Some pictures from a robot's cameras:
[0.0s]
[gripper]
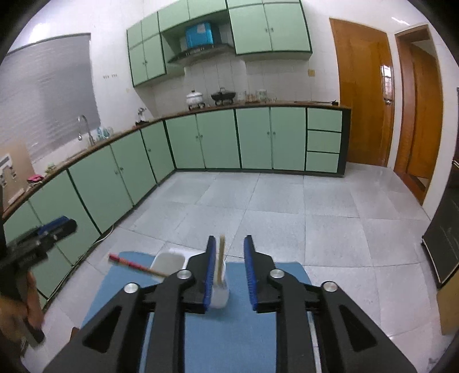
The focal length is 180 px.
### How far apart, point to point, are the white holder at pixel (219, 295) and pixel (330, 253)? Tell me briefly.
Just about 94.6 centimeters.

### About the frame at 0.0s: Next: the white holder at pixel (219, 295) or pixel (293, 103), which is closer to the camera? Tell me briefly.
The white holder at pixel (219, 295), I think.

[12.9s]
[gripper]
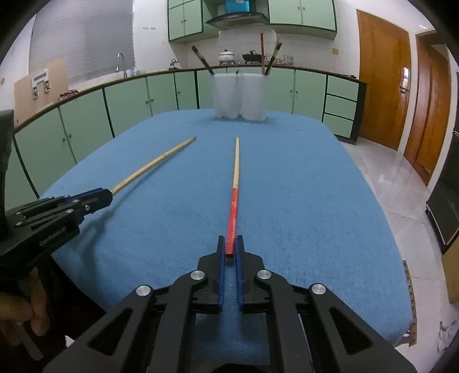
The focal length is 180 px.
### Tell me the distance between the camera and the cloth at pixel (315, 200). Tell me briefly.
Somewhere near 17.6 centimeters.

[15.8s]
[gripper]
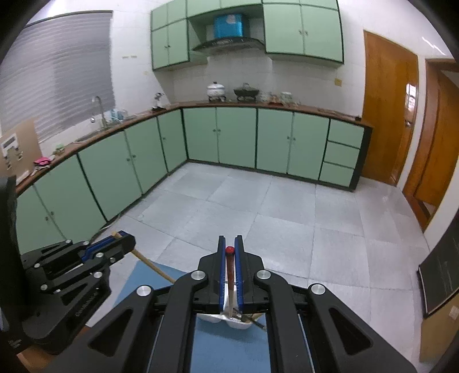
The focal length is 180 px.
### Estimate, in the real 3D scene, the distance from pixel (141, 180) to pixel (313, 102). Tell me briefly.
My estimate is 214.9 centimeters.

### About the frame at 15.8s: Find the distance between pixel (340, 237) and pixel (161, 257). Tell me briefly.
roughly 136.6 centimeters

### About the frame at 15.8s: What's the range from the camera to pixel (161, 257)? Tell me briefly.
Close to 111.9 centimeters.

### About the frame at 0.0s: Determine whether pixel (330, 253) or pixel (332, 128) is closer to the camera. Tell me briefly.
Pixel (330, 253), I think.

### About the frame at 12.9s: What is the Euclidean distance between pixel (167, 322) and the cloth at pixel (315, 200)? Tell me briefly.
My estimate is 17.8 centimeters.

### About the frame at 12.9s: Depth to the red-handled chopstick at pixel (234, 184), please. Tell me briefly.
Roughly 19.2 centimeters.

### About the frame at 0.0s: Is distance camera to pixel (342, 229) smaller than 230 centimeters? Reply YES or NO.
YES

